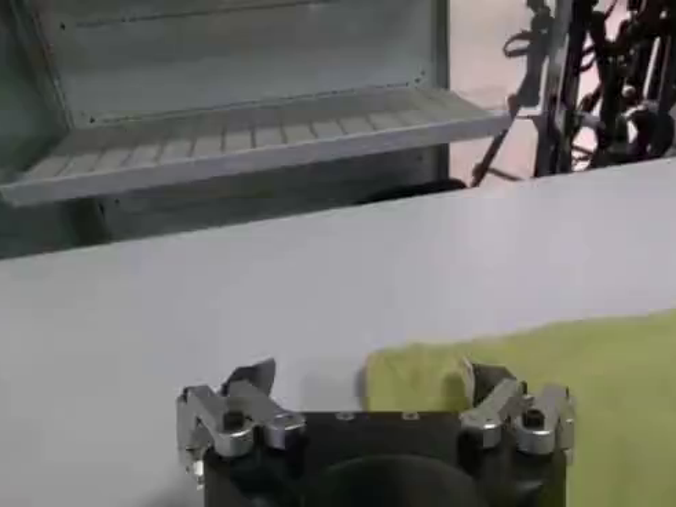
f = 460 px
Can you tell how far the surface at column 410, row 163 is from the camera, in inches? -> 48.2in.
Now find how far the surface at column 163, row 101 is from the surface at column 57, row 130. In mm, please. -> 237mm.
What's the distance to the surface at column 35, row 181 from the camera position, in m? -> 0.760m.
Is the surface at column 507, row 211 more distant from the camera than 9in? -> Yes.
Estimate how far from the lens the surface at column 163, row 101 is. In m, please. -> 1.059m.
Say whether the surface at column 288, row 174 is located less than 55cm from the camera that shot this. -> No.
